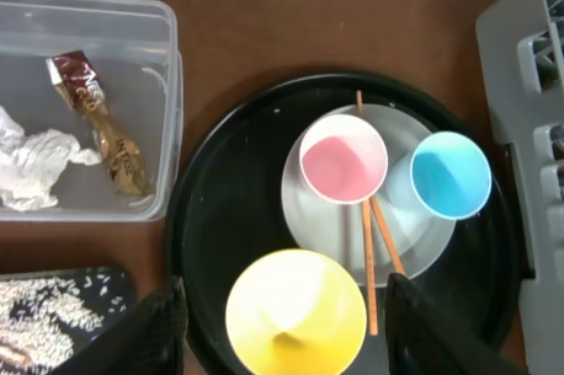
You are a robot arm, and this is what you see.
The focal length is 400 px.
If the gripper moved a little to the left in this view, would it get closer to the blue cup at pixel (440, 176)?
no
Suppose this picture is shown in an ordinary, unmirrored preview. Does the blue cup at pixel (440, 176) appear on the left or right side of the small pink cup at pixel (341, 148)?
right
